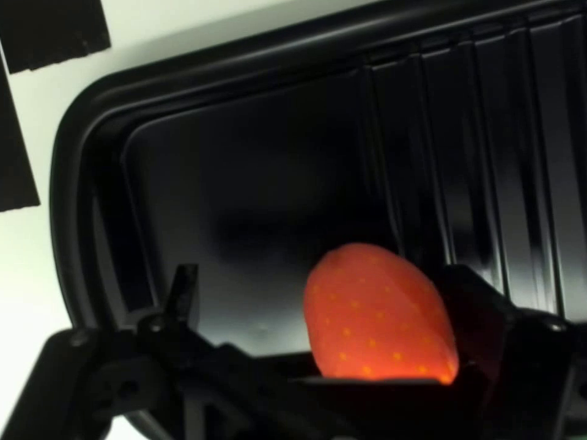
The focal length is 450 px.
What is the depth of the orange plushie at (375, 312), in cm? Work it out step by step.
True size ~ 4.6 cm
Edge pixels: (304, 308), (447, 316)
Apparent size = sqrt((447 - 304)**2 + (316 - 308)**2) = 143 px
Distance from the camera = focal length * true size / apparent size = 450 * 4.6 / 143 = 14.5 cm
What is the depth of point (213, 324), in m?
0.198
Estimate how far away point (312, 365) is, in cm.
19.1
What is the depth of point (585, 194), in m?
0.155
